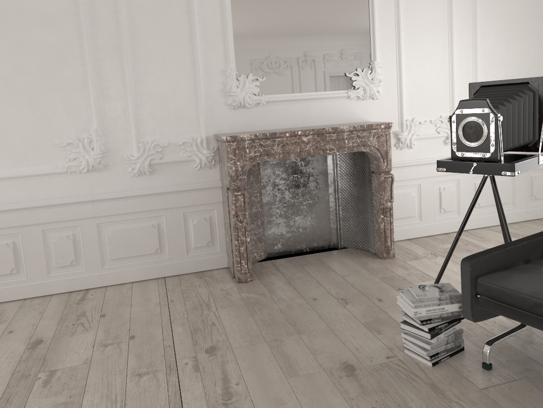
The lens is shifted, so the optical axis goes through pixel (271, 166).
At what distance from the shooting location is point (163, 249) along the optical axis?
419cm

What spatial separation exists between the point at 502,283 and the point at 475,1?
344cm

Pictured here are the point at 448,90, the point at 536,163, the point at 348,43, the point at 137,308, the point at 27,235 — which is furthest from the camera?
the point at 448,90

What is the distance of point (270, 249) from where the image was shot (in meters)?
4.58

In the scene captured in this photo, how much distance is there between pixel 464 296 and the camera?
2.50 m

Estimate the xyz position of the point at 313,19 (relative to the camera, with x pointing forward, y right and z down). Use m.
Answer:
(4.35, 0.39, -1.36)

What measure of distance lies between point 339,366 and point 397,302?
49 cm

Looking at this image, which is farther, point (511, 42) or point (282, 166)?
point (511, 42)

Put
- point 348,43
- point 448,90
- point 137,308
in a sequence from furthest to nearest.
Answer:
point 448,90
point 348,43
point 137,308

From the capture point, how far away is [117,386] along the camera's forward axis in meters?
2.55

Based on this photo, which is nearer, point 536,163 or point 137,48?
point 536,163

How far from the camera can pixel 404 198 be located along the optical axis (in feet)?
15.6

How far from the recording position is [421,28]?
464 centimetres

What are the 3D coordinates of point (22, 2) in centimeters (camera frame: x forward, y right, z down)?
(370, -197, -129)

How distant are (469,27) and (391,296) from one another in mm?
2940

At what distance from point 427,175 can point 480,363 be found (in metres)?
2.51

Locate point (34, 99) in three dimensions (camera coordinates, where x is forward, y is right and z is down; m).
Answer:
(3.80, -1.92, -0.54)

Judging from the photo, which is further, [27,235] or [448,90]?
[448,90]

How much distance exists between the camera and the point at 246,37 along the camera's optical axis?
4.20m

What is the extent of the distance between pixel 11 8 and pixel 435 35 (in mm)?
3818

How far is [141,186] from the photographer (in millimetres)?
4089

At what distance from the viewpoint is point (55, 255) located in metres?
3.94

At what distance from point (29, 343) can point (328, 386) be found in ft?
6.65
